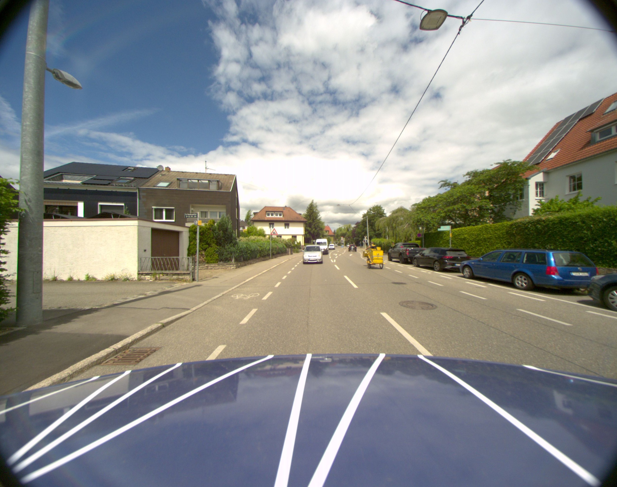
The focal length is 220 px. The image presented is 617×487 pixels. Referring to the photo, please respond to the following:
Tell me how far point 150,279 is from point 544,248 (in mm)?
18143

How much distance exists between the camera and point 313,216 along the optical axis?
75446 millimetres

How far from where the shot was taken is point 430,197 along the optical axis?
75.8ft

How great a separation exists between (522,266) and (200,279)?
1311 cm

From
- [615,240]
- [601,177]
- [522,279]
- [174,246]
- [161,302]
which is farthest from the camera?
[601,177]

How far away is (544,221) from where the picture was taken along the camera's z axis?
10.6 m

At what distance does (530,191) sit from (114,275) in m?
29.0

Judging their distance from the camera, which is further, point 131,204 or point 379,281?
point 131,204

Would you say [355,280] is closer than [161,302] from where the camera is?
No

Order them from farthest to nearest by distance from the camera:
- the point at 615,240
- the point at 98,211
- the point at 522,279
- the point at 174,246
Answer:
the point at 98,211 > the point at 174,246 > the point at 615,240 > the point at 522,279

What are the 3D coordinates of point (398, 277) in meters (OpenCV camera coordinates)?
(4.65, 1.65, 11.30)

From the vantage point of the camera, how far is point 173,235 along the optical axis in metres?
12.1

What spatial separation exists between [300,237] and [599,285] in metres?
45.7

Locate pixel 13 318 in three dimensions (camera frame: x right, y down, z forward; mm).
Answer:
(-5076, 1244, 3714)

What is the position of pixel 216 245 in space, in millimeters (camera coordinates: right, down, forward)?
(-5945, -5, 13791)

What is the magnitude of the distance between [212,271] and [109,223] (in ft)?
17.9

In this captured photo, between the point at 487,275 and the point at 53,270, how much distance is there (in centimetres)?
1836

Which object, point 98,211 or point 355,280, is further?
point 98,211

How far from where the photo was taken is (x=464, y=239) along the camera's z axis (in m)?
16.1

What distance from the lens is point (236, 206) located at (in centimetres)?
2920

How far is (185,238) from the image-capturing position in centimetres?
1272

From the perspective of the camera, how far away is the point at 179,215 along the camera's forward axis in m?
21.6

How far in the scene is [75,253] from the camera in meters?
9.28
